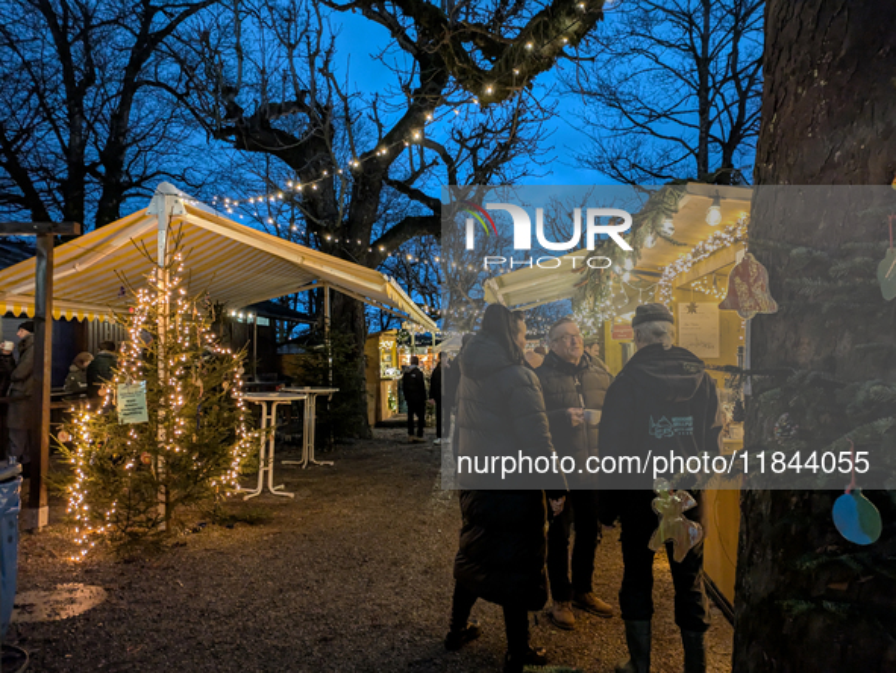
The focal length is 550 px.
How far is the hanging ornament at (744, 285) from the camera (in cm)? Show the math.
Edges: (747, 251), (747, 319)
Actual size ≈ 20.9 cm
Apparent size = 319 − 251 = 68 px
Distance from the camera = focal length × actual size ÷ apparent size = 550 × 20.9 ÷ 68 = 169.0 cm
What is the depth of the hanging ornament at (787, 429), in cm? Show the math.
Edges: (786, 411), (786, 441)
Actual size ≈ 8.4 cm
Apparent size = 441 − 411 = 30 px
Distance from the camera = focal length × actual size ÷ apparent size = 550 × 8.4 ÷ 30 = 154.0 cm
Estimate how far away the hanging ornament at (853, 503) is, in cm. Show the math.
Edges: (852, 462), (863, 545)
Actual size ≈ 20.6 cm
Apparent size = √((863 − 852)² + (545 − 462)²) = 84 px
Distance from the camera = focal length × actual size ÷ apparent size = 550 × 20.6 ÷ 84 = 134.9 cm
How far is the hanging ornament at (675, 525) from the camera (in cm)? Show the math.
Edges: (681, 490), (675, 561)
Actual size ≈ 31.6 cm
Apparent size = √((681 − 675)² + (561 − 490)²) = 71 px
Distance from the camera = focal length × actual size ÷ apparent size = 550 × 31.6 ÷ 71 = 244.8 cm
